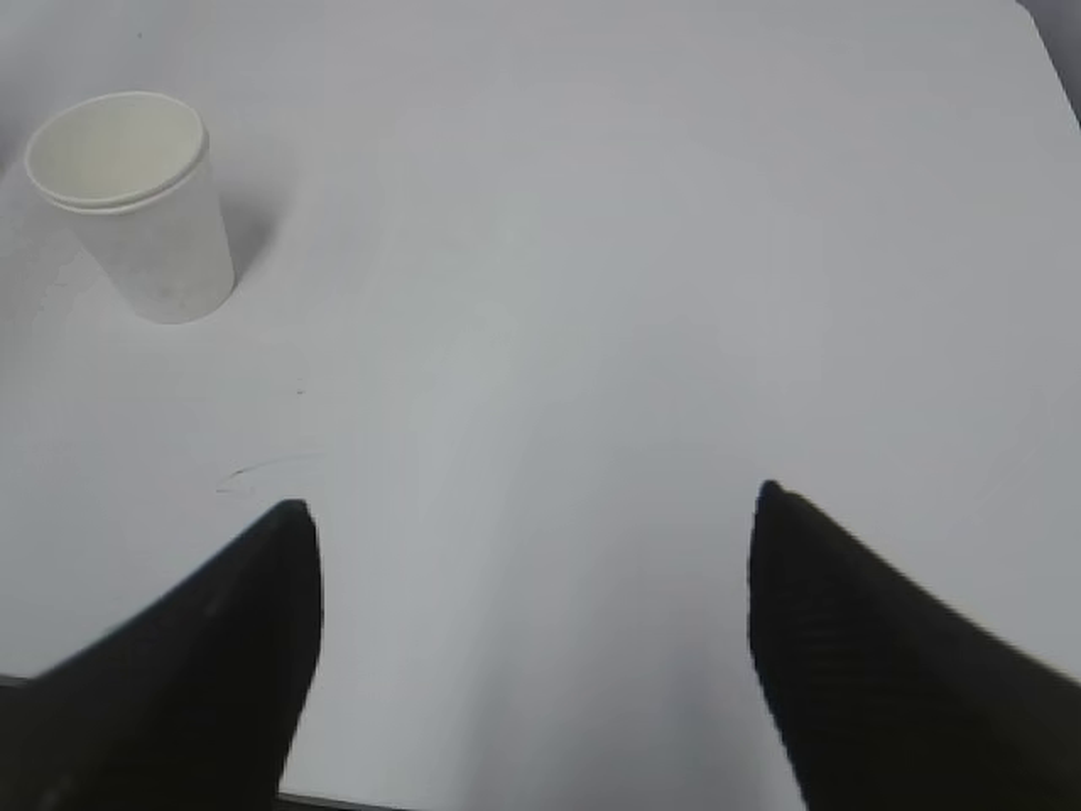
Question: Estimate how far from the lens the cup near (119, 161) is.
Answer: 38.8cm

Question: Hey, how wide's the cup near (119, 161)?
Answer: 6.7cm

